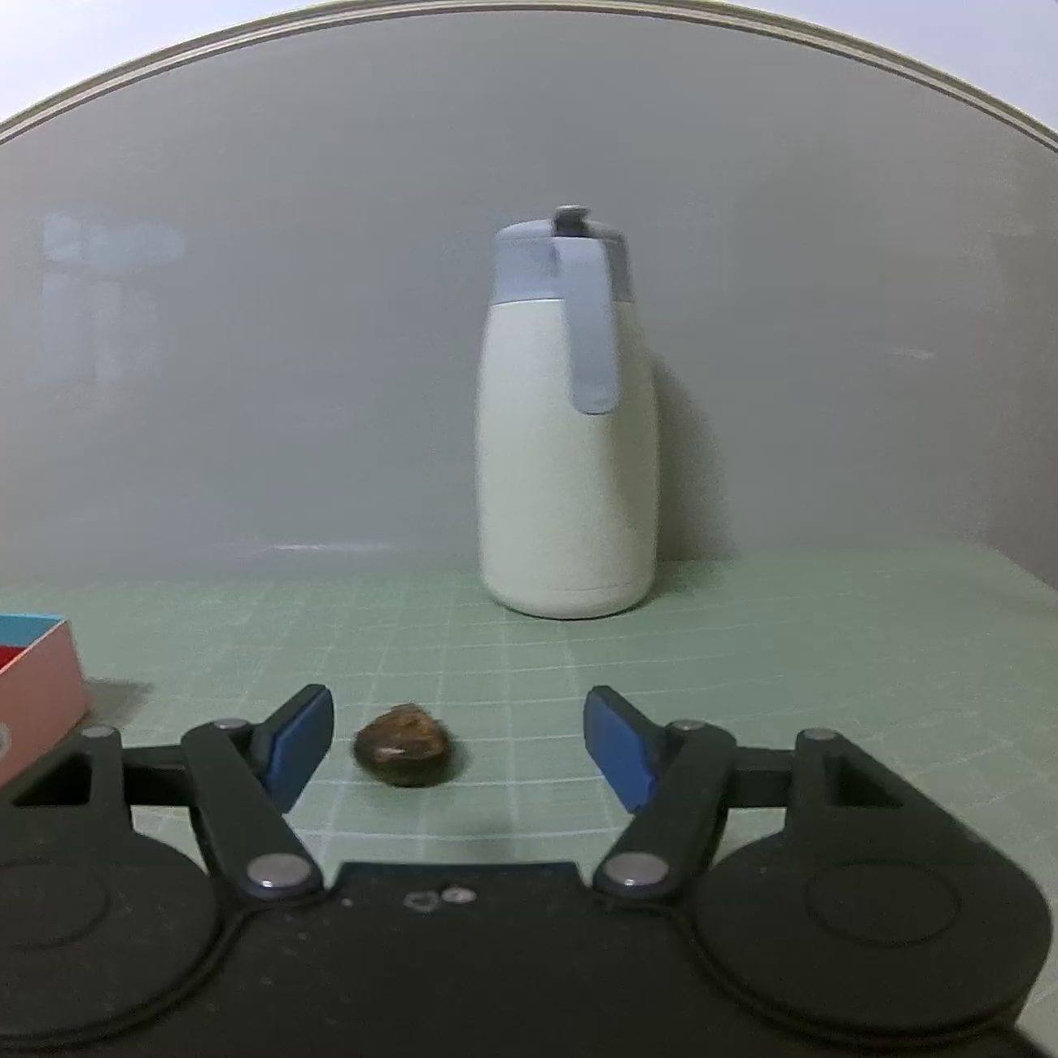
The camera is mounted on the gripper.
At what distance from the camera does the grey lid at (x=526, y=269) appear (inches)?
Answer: ~13.8in
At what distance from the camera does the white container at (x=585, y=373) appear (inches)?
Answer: ~12.1in
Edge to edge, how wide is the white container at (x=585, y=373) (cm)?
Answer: ~11.9cm
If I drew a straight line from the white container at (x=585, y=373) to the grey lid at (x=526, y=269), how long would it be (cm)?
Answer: ~9.5cm
